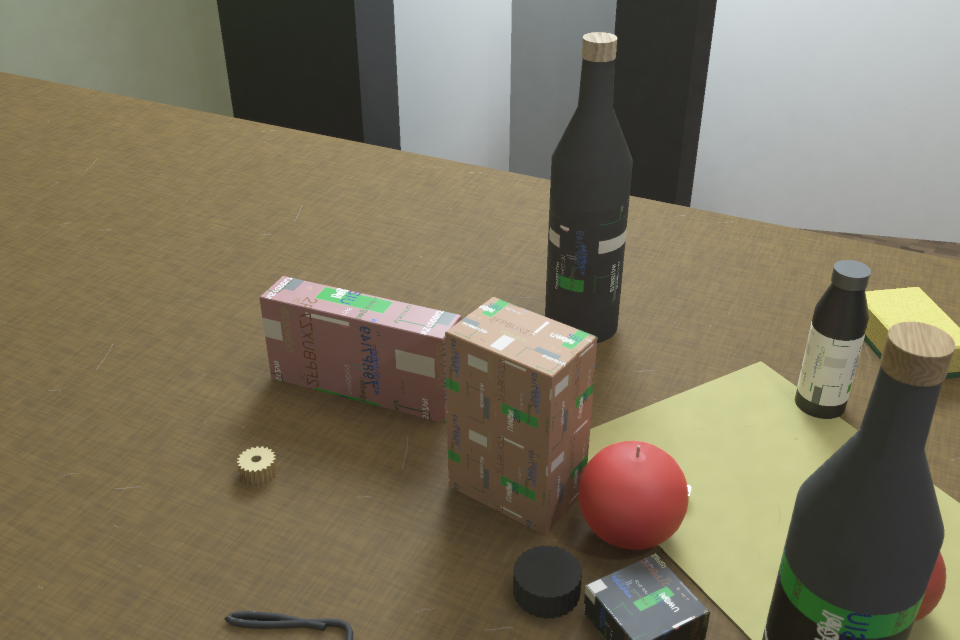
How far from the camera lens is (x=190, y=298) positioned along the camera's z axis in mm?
1068

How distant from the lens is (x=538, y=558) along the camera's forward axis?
725 millimetres

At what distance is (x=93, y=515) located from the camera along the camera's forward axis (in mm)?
794

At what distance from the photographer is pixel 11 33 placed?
128.43 inches

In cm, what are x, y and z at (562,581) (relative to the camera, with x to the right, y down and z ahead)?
(5.9, 18.8, 70.7)

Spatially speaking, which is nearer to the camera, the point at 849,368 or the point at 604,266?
the point at 849,368

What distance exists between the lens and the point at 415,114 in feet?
10.274

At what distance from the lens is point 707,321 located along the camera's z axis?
102.9 cm

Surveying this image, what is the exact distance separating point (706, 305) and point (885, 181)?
85.19 inches

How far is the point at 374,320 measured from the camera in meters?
0.862

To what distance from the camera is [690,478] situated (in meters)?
0.825

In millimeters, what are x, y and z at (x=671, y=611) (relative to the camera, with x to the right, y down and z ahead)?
(131, 200, 675)

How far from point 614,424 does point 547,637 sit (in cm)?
24.2

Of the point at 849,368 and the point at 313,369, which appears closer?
the point at 849,368

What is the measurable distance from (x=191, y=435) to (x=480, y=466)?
10.81 inches

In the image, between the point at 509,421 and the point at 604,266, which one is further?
the point at 604,266

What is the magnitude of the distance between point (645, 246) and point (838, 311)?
0.355 m
